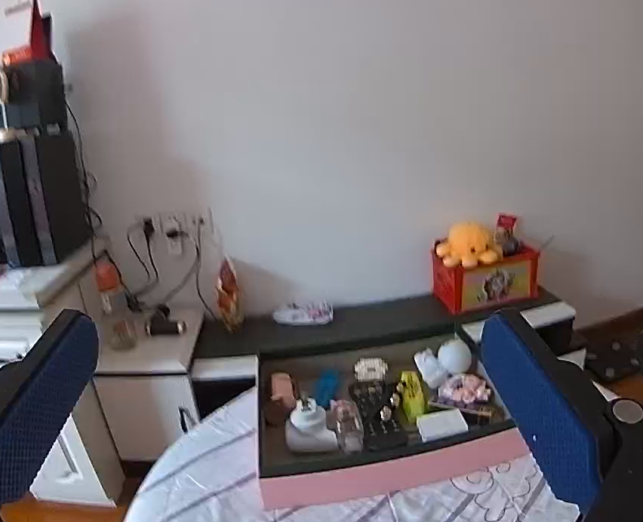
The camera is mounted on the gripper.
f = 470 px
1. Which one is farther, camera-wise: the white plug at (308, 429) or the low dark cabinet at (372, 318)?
low dark cabinet
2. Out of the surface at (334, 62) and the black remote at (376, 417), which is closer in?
black remote at (376, 417)
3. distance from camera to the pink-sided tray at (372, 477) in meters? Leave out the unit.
0.41
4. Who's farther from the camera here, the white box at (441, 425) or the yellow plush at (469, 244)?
yellow plush
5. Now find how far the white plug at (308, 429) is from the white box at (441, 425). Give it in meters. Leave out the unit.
0.14
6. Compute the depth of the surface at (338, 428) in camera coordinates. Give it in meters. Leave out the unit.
0.48
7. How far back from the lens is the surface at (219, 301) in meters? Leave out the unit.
1.46
